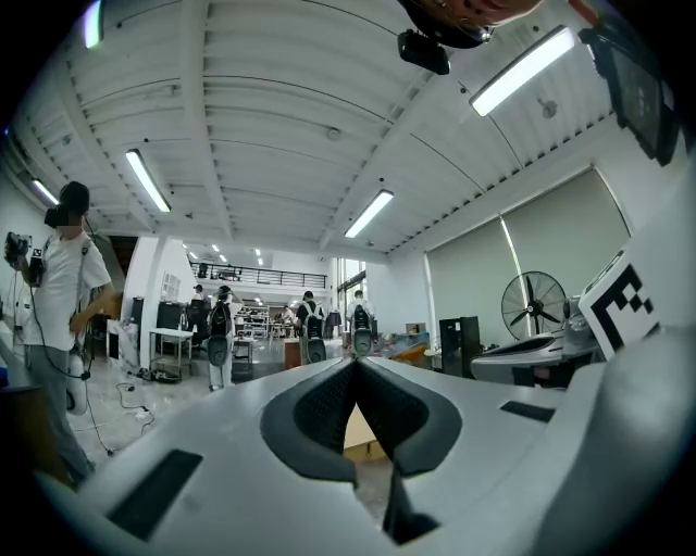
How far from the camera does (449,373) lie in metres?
1.778

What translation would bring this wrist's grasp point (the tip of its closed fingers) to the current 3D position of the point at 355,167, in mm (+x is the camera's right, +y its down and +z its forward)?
(29, -1353, 1616)

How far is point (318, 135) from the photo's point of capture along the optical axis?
1.300 meters

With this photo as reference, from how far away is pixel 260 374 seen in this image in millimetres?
2474

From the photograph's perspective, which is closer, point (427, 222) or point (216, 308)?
point (216, 308)

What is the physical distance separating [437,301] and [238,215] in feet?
13.211

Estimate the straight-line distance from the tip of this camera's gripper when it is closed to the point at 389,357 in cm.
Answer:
332.0

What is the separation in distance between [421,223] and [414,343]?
2.214 meters

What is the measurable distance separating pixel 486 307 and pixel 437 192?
2.006 metres

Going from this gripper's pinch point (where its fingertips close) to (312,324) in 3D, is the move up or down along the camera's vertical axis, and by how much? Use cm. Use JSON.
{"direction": "down", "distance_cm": 67.0}

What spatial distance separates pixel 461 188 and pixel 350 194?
1.615 meters

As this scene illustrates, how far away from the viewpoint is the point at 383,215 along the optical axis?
2665mm

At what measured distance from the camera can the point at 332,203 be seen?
233.7 centimetres

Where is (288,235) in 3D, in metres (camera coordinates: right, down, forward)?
(-1.277, -0.868, 3.156)

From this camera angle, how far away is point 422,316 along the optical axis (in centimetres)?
317.5

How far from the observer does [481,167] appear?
5.062 ft

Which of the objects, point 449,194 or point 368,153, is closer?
point 368,153

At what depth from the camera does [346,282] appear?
573.2 centimetres

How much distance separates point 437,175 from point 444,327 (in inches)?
78.44

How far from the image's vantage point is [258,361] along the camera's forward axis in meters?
2.641

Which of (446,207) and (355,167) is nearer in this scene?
(355,167)

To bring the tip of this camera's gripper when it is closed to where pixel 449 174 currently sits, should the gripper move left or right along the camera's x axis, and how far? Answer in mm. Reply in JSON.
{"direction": "right", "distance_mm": 1254}

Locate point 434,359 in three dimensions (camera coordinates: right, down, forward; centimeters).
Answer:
(152.6, 152.6, 267.7)

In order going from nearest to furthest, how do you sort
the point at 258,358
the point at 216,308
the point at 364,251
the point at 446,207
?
1. the point at 216,308
2. the point at 446,207
3. the point at 258,358
4. the point at 364,251

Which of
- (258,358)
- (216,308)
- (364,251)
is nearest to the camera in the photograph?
(216,308)

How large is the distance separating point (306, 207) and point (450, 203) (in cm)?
231.0

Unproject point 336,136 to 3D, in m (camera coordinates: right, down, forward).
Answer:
(-0.147, -1.364, 1.290)
